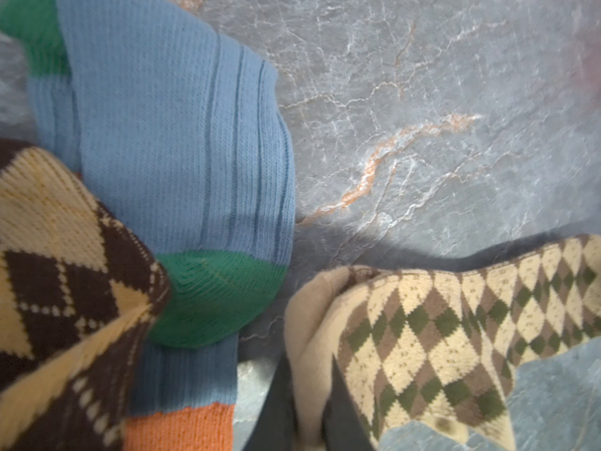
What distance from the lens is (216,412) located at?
0.367 feet

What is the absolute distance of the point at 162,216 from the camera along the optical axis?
96 millimetres

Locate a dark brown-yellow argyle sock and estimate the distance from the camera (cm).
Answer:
[34, 254], 8.4 cm

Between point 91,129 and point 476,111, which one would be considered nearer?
point 91,129

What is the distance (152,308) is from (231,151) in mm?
56

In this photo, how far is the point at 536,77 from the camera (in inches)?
7.50

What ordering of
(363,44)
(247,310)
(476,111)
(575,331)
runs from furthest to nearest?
1. (575,331)
2. (476,111)
3. (363,44)
4. (247,310)

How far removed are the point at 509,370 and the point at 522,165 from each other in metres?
0.142

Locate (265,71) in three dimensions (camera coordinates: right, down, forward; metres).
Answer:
(-0.014, -0.060, 0.104)

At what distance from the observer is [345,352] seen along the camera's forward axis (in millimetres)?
118

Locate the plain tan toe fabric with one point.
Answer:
(305, 398)

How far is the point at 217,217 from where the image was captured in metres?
0.102

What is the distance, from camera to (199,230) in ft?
0.332

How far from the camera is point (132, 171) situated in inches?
3.56

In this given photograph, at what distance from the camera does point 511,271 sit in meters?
0.176

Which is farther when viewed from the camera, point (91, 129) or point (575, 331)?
point (575, 331)

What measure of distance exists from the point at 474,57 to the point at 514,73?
0.041 metres

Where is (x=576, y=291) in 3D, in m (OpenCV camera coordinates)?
(0.218, 0.049, 0.200)
